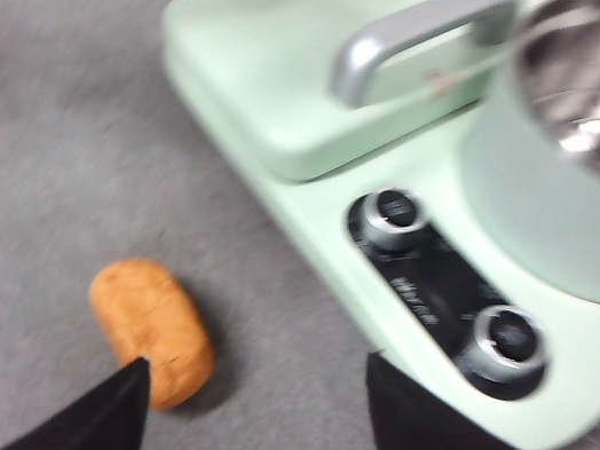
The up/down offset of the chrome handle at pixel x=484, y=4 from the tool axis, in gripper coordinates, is 96 millimeters up.
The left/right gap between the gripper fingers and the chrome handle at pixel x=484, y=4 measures 132 millimeters right.
